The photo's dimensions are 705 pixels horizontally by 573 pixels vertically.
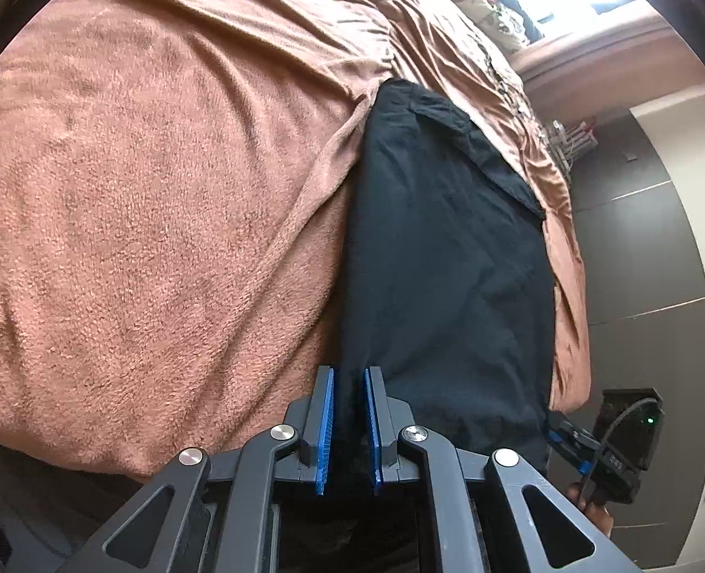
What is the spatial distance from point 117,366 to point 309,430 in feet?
0.242

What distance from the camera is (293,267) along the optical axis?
0.457 ft

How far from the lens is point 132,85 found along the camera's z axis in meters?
0.100

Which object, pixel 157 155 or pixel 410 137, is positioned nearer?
pixel 157 155

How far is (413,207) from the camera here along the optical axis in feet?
0.609

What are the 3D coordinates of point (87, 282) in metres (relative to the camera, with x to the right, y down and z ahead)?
(-0.098, -0.003, 0.079)

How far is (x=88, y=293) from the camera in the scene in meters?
0.079

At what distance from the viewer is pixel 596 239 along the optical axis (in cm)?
126.6

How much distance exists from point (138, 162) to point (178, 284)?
61mm

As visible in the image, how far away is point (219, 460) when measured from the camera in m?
0.066

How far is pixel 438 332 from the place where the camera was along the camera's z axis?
172 millimetres

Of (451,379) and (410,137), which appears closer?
(451,379)

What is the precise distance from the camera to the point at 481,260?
0.214m

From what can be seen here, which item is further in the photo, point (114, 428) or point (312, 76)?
point (312, 76)

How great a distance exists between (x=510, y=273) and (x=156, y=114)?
0.273 m

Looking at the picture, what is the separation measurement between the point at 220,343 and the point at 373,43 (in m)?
0.359

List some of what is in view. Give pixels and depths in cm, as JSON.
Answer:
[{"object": "bed", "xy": [127, 204], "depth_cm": 9.5}]

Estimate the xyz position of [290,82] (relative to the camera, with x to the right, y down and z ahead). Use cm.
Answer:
(-4.1, -14.0, 16.7)
